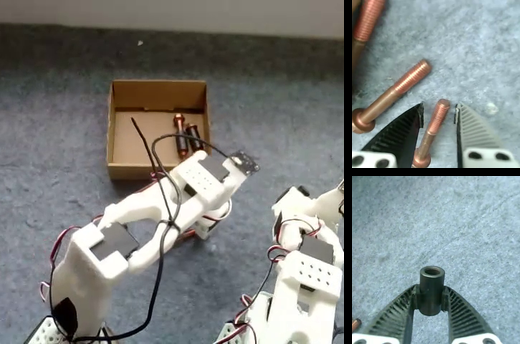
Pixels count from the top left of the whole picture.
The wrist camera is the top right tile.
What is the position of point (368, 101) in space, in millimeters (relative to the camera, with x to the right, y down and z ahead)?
(-51, 13, 118)

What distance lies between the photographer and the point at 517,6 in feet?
0.275

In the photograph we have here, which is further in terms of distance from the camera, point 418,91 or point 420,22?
point 418,91

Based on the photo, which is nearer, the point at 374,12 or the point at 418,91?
the point at 374,12

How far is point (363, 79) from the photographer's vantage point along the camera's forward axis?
0.355ft

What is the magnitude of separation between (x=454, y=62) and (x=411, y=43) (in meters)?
0.029

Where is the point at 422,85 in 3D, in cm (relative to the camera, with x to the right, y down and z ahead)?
(-0.9, 0.1, 11.1)

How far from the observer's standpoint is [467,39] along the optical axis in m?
0.093

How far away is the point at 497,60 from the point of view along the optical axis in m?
0.100

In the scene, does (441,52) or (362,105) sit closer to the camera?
(441,52)

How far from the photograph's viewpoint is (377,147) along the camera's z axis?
0.083 metres

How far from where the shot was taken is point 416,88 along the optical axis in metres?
0.112

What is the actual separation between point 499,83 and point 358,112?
102 millimetres

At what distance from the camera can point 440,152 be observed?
15.0cm

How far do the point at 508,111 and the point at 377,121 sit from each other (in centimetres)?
10.4

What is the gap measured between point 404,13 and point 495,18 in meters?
0.049

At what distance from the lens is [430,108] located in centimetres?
12.2

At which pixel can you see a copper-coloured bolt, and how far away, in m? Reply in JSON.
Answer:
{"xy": [436, 122], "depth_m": 0.119}
